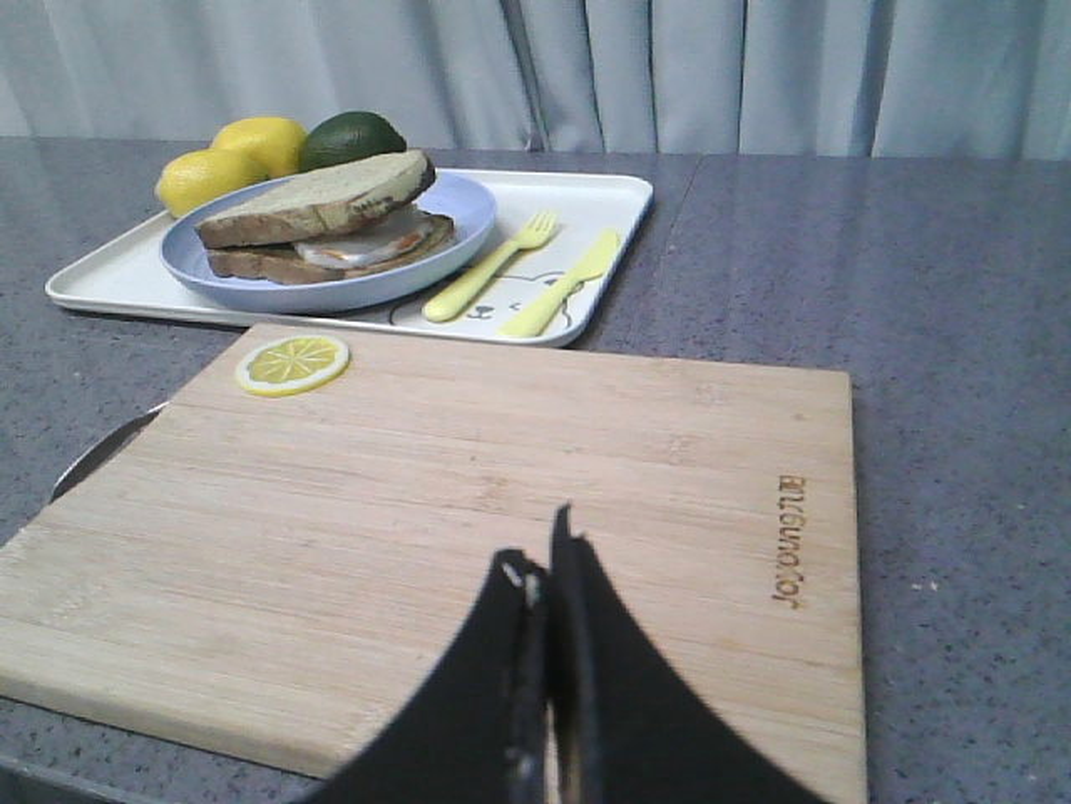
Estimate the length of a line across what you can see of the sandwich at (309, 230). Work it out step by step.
True size ~ 13.9 cm
Endpoints: (208, 256), (416, 204)
Size in pixels = sqrt((416 - 208)**2 + (256 - 204)**2) = 214 px
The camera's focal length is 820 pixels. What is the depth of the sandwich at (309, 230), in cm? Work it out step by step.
Depth = focal length * true size / size in pixels = 820 * 13.9 / 214 = 53.3 cm
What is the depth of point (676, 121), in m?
0.727
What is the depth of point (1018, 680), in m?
0.270
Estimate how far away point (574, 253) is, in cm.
57.0
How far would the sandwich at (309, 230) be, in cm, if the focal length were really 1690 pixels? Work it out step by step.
Depth = focal length * true size / size in pixels = 1690 * 13.9 / 214 = 109.8 cm
